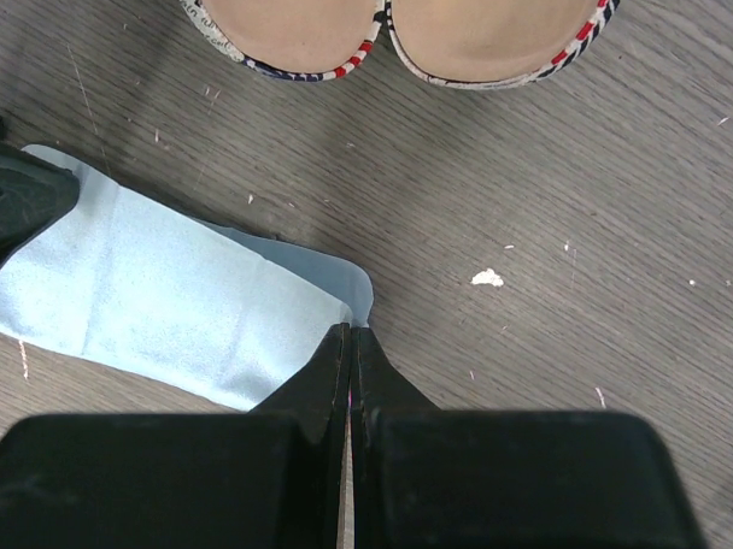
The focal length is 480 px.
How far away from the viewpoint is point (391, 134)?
0.478 feet

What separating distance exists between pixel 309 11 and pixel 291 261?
75mm

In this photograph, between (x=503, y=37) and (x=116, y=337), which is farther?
(x=116, y=337)

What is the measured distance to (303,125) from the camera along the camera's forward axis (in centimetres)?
14.6

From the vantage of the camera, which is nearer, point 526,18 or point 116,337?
point 526,18

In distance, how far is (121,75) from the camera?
5.59 inches

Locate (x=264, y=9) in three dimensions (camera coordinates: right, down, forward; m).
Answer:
(-0.023, -0.059, 0.104)

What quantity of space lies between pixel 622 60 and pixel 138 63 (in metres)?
0.14

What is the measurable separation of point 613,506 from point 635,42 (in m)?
0.15

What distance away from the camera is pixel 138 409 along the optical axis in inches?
7.20

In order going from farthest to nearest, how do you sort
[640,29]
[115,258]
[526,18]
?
[115,258]
[640,29]
[526,18]

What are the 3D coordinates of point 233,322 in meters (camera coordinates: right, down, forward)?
(-0.047, 0.017, 0.166)

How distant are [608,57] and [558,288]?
0.07m

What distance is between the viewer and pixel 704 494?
18.8 centimetres

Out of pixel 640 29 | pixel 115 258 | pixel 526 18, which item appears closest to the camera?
pixel 526 18

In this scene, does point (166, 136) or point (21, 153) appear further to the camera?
point (166, 136)

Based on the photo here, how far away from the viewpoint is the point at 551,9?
0.340 feet

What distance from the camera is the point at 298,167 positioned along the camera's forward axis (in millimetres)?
150

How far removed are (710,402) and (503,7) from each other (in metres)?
0.16

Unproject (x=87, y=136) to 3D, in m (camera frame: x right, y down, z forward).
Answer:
(-0.089, -0.044, 0.149)

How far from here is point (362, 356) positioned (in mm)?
112

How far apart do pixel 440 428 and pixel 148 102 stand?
147 mm

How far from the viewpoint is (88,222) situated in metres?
0.16
